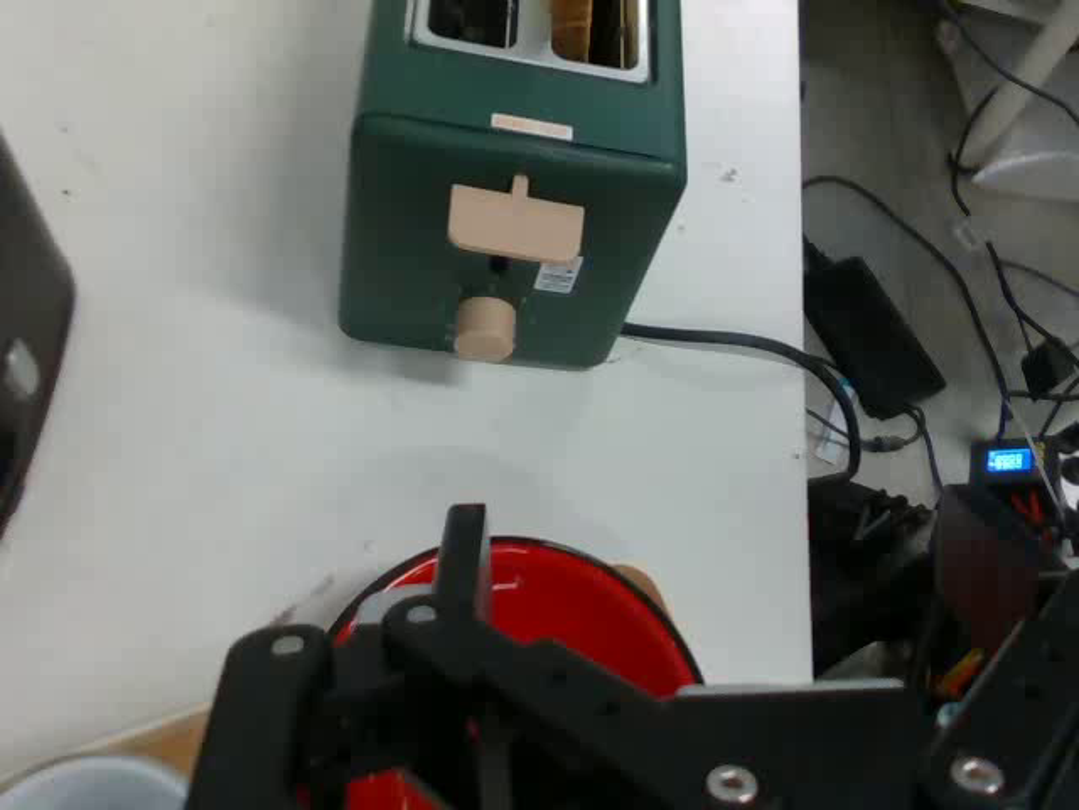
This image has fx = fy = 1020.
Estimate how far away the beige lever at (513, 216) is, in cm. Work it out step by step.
Real size ≈ 4.8 cm
Opposite edges: (451, 209), (583, 225)
Apparent size = √((583 - 451)² + (225 - 209)²) = 133 px
Depth = focal length × real size / apparent size = 1020 × 4.8 / 133 = 36.8 cm
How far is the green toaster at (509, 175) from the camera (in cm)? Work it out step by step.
Real size ≈ 12.3 cm
Opposite edges: (351, 164), (684, 189)
Apparent size = √((684 - 351)² + (189 - 164)²) = 334 px
Depth = focal length × real size / apparent size = 1020 × 12.3 / 334 = 37.6 cm
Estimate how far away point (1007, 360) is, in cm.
131.9
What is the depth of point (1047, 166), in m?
1.392
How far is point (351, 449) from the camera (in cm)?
47.0
